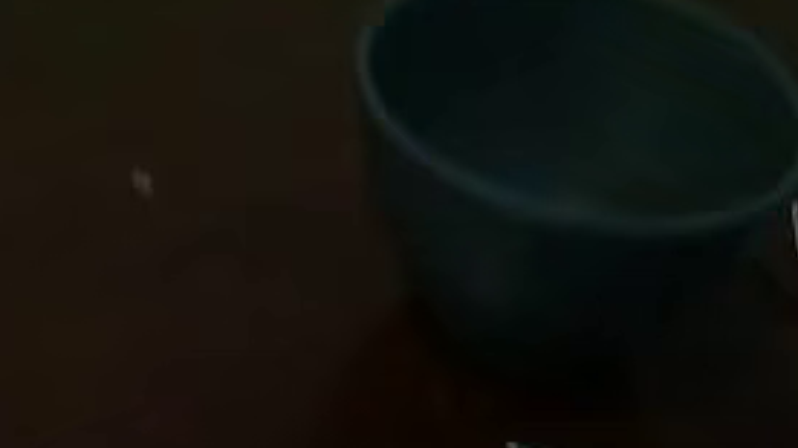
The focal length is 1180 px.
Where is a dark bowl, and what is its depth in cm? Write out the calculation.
Location: (579, 140)
Endpoints: (408, 272), (696, 5)
Apparent span = √((696 − 408)² + (272 − 5)²) = 393 px
Physical span ≈ 9.8 cm
Distance from the camera = focal length × physical span / apparent span = 1180 × 9.8 / 393 = 29.4 cm
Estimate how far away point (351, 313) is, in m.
0.30
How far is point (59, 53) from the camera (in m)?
0.36
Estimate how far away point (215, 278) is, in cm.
30.2
